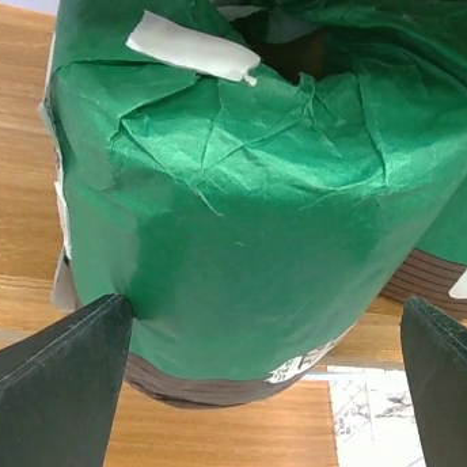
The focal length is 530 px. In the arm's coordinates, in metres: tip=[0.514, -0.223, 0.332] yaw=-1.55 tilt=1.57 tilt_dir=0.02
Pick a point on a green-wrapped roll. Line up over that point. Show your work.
Green-wrapped roll: at (257, 171)
Spot straight below the gripper: (264, 312)
Gap right in the picture ≈ -0.017 m
Gap up in the picture ≈ -0.005 m, after correcting for the viewing angle (in raw pixels, the point is above the landing spot)
Picture right, in the arm's axes = (cos(yaw), sin(yaw)) = (cos(-1.55), sin(-1.55)) = (0.021, -1.000)
Picture up, in the arm's axes = (-sin(yaw), cos(yaw)) = (1.000, 0.021)
Move = gap right · picture right + gap up · picture up = -0.017 · (0.021, -1.000) + (-0.005) · (1.000, 0.021) = (-0.005, 0.017) m
Goal = tip + move = (0.514, -0.223) + (-0.005, 0.017) = (0.509, -0.206) m
Length of the move = √((-0.005)² + 0.017²) = 0.018 m
Lined up before moving (within 0.02 m)? 0.018 < 0.02, so yes
